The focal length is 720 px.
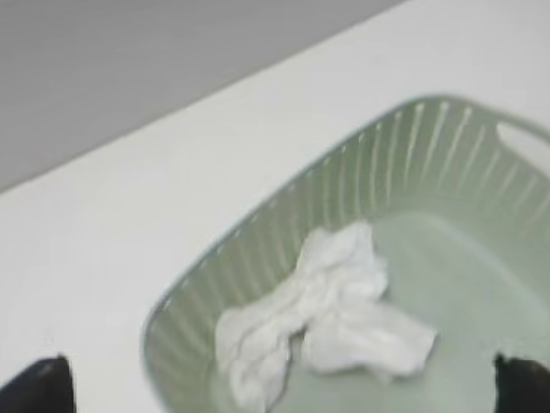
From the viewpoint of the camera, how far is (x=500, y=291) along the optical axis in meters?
0.397

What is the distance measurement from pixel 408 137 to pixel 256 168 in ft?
0.340

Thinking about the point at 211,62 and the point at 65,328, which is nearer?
the point at 65,328

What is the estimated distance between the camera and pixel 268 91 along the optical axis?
18.83 inches

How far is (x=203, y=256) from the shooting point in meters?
0.329

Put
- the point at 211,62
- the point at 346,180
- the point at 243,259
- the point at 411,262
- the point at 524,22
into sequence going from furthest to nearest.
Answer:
the point at 524,22, the point at 211,62, the point at 411,262, the point at 346,180, the point at 243,259

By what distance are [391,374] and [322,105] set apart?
0.187m

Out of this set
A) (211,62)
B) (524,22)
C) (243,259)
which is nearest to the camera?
(243,259)

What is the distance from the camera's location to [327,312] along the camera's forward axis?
0.381 metres

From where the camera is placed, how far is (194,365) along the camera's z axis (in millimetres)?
355

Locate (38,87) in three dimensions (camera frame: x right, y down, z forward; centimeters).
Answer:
(-12.7, -6.4, 39.1)

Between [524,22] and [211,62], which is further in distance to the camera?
[524,22]

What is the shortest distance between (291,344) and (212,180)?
0.396 ft

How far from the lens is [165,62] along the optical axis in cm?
43.1

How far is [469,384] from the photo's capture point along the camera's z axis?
1.220ft

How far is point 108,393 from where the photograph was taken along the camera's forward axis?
37.9 cm

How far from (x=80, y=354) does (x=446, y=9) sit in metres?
0.336

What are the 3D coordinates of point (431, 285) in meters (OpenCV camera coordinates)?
(0.087, 0.044, 0.403)

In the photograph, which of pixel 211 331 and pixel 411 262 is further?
pixel 411 262

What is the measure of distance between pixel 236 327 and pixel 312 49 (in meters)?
0.216

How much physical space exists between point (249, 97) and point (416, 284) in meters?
0.166

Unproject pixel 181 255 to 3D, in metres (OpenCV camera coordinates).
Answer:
(-0.054, 0.028, 0.419)

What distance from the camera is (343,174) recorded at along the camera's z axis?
14.93 inches
